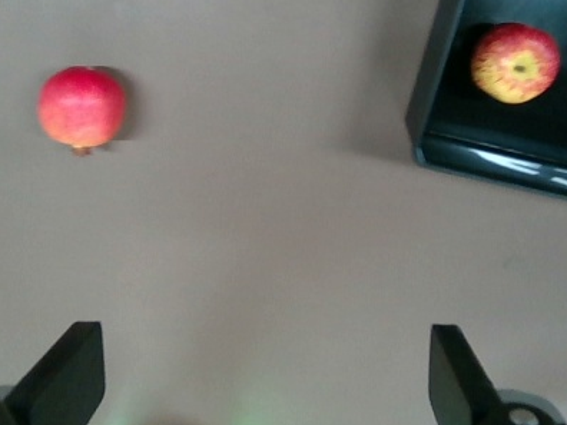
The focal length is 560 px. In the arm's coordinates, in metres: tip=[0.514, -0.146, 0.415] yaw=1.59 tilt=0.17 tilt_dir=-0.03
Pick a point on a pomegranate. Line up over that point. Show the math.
Pomegranate: pixel (83, 108)
Where the gripper would land: (293, 100)
Offset right in the image ≈ -0.192 m
Offset up in the image ≈ 0.008 m
Image right, in the arm's axes = (cos(yaw), sin(yaw)) = (cos(1.59), sin(1.59)) = (-0.019, 1.000)
Image up, in the arm's axes = (-sin(yaw), cos(yaw)) = (-1.000, -0.019)
Move = offset right × image right + offset up × image up = -0.192 × (-0.019, 1.000) + 0.008 × (-1.000, -0.019) = (-0.004, -0.192) m
New position = tip + move = (0.514, -0.146) + (-0.004, -0.192) = (0.510, -0.338) m
Length of the move = √((-0.004)² + (-0.192)²) = 0.192 m
Lined up before the move (within 0.02 m)? 0.192 ≥ 0.02, so no
